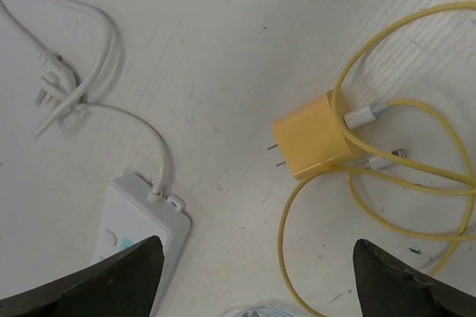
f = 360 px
In the OpenGL convention, where the camera looks down the negative z axis, which object has a z value nearer to zero, the yellow plug @ <312, 142> or the white power strip @ <132, 219>? Answer in JSON. -> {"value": "the yellow plug"}
After turning the image a quarter turn counterclockwise, would the yellow plug @ <312, 142> sit above or below the white power strip @ <132, 219>? Answer in JSON. -> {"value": "above"}
Counting everything to the gripper's left as seen by the camera, is the white power strip @ <132, 219> one of the things counted? Answer in JSON. -> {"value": "yes"}
